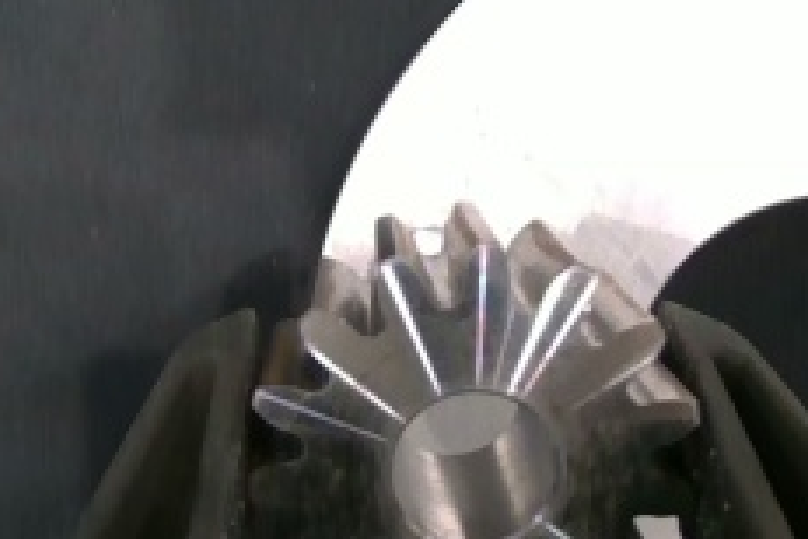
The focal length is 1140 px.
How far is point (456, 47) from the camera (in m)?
0.14
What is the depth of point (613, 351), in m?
0.10
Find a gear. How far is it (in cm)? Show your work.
Position in the image: (466, 484)
Edges: (261, 389), (658, 490)
Size in the image = sqrt((658 - 261)**2 + (490 - 389)**2) = 410 px
Real size ~ 3.8 cm
Depth = focal length * real size / size in the image = 1140 * 3.8 / 410 = 10.6 cm
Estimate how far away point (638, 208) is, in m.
0.14
